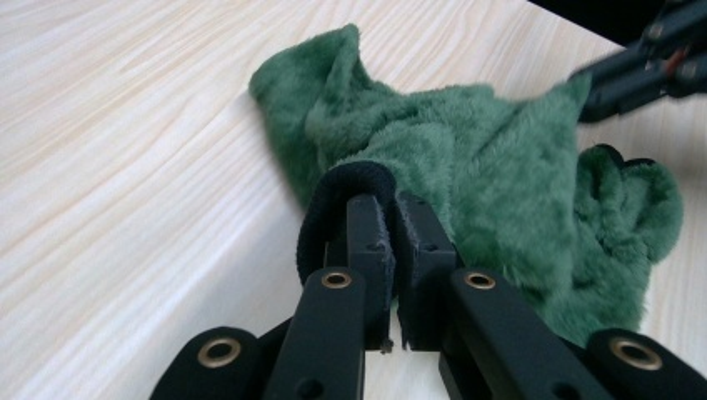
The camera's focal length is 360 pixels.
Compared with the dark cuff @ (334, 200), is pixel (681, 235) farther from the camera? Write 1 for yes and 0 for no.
1
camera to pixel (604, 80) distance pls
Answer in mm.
186 millimeters.
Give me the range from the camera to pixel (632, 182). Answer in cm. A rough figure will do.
23 centimeters.
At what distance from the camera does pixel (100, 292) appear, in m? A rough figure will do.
0.16 meters.
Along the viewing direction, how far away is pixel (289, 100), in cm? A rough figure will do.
21 centimeters.
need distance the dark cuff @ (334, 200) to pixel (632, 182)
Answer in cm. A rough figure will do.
21 centimeters.
